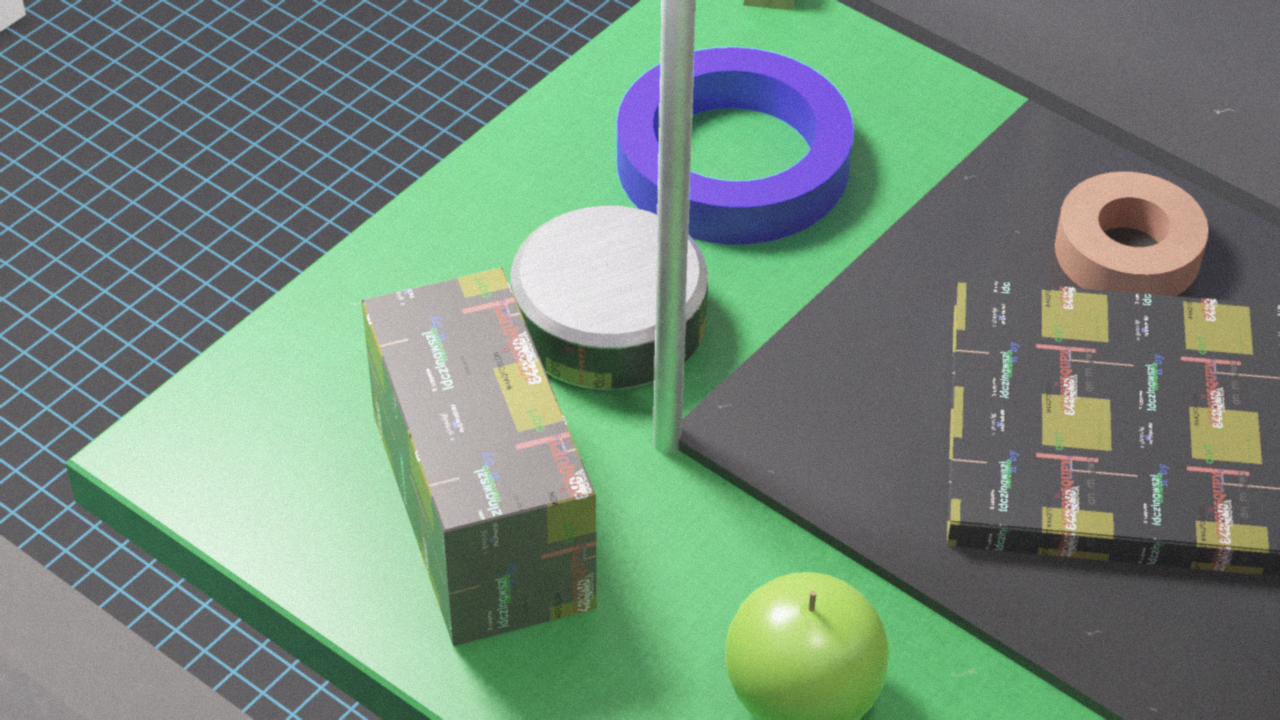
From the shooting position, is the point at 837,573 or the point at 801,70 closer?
the point at 837,573

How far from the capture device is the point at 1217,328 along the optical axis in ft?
3.42

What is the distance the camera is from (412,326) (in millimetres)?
968

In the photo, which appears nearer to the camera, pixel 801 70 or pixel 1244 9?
pixel 1244 9

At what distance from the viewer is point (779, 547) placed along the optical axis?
987 millimetres

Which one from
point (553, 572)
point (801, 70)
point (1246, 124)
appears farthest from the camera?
point (801, 70)

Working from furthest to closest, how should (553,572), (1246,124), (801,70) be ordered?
(801,70)
(553,572)
(1246,124)

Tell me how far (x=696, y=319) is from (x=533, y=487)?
15.6 cm

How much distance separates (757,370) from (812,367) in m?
0.02

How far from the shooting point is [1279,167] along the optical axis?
2.406ft

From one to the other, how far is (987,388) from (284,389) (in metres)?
0.30

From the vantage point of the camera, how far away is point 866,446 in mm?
1015

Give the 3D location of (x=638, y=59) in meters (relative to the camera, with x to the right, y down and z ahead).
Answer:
(-0.001, -0.147, 1.190)

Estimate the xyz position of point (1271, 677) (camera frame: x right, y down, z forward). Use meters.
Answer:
(0.244, 0.122, 0.938)

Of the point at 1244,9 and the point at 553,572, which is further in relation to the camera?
the point at 553,572

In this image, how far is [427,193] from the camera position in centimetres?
112.5

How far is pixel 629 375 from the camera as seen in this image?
1033 millimetres

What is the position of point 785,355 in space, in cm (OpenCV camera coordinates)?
(6.3, -0.2, 104.9)

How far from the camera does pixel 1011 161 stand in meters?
1.13

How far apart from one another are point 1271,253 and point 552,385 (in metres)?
0.33

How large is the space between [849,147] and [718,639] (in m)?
0.27

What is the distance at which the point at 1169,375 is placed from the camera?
3.355ft

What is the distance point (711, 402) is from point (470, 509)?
0.527ft
